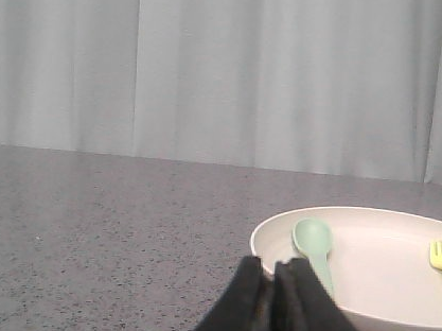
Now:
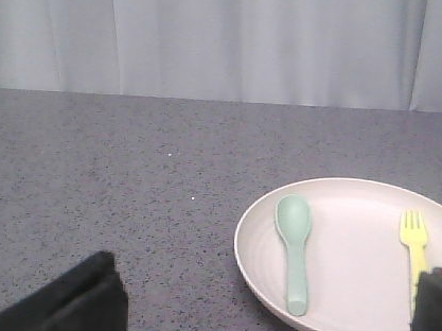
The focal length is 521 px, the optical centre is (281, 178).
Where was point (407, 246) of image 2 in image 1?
[441, 269]
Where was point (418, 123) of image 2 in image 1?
[434, 191]
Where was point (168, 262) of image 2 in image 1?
[173, 270]
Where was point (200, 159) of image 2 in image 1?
[211, 201]
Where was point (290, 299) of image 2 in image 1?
hidden
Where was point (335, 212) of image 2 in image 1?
[357, 241]
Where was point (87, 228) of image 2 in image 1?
[86, 241]
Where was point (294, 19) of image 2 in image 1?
[309, 88]
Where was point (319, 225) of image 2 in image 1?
[341, 250]
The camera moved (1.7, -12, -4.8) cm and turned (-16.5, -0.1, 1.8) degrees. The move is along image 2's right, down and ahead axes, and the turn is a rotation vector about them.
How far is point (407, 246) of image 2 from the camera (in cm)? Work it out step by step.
Match in image 1: (441, 269)
Lens distortion: small
With the camera's turn undone = (441, 269) rotated by (16.5, 0.1, -1.8) degrees = (441, 113)
Shift in y = 113 - 246 = -133 px
Pixels from centre = 113 - 178 = -65 px
Depth = (focal length · move down - pixels from centre · move ahead) / shift = (521 · (-12) - (-65) · (-4.8)) / (-133) = (-6252 - 312) / (-133) = -6564 / (-133) = 49.4 cm
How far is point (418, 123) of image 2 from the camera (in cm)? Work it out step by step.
Match in image 1: (434, 191)
Lens distortion: small
With the camera's turn undone = (434, 191) rotated by (16.5, 0.1, -1.8) degrees = (439, 33)
Shift in y = 33 - 123 = -90 px
Pixels from centre = 33 - 178 = -145 px
Depth = (focal length · move down - pixels from centre · move ahead) / shift = (521 · (-12) - (-145) · (-4.8)) / (-90) = (-6252 - 696) / (-90) = -6948 / (-90) = 77.2 cm
